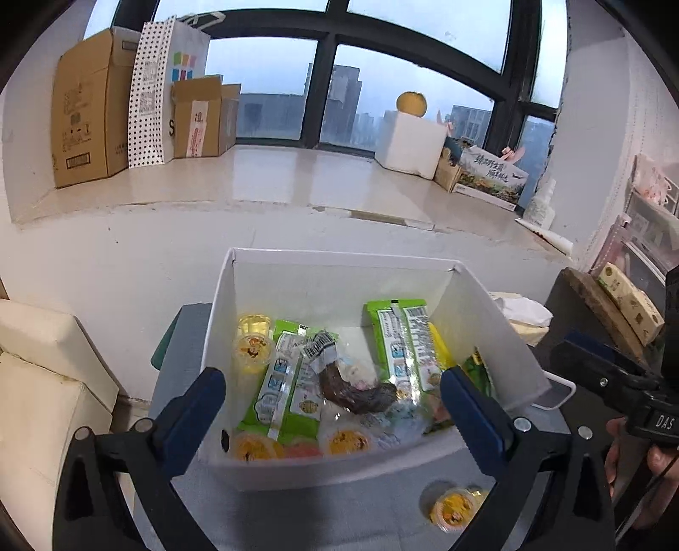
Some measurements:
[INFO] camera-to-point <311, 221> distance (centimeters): 35.3
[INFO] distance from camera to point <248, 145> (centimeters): 69.6
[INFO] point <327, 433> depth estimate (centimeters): 21.5
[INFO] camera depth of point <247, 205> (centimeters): 32.8
